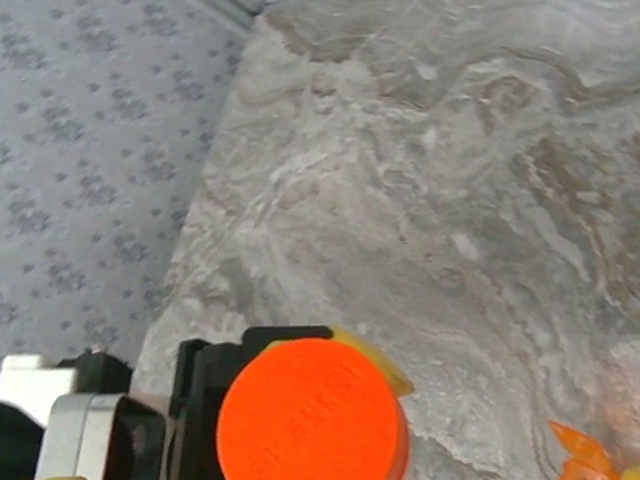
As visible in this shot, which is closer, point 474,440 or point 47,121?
point 474,440

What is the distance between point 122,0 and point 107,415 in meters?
0.696

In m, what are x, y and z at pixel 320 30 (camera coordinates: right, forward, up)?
(0.001, 0.691, 0.236)

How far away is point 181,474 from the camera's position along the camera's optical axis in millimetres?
238

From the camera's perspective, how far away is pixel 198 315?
2.284 ft

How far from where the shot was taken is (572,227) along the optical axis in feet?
1.295

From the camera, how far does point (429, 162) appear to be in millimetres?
508

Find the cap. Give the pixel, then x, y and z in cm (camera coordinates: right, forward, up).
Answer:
(312, 434), at (-0.2, 15.6, -5.1)

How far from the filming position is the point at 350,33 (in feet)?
2.125

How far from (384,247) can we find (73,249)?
0.442m

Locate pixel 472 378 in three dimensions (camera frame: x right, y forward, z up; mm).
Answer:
(107, 414, -98)

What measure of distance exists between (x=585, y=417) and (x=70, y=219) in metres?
0.637

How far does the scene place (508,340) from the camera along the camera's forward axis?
40.4 centimetres

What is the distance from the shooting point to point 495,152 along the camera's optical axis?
460mm

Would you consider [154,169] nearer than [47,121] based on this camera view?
No

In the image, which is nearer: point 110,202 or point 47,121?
point 47,121

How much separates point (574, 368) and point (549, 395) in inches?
0.94

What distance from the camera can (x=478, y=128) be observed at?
1.574ft
